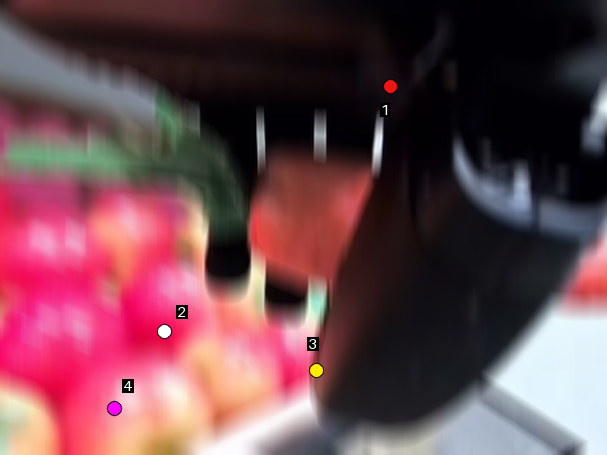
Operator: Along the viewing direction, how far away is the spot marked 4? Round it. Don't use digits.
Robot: Twenty centimetres.
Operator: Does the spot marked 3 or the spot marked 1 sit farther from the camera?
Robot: The spot marked 3.
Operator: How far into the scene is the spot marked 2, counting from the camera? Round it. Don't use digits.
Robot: Twenty-seven centimetres.
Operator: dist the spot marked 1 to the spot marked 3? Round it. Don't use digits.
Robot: Six centimetres.
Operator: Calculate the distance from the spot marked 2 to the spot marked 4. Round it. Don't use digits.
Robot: Eight centimetres.
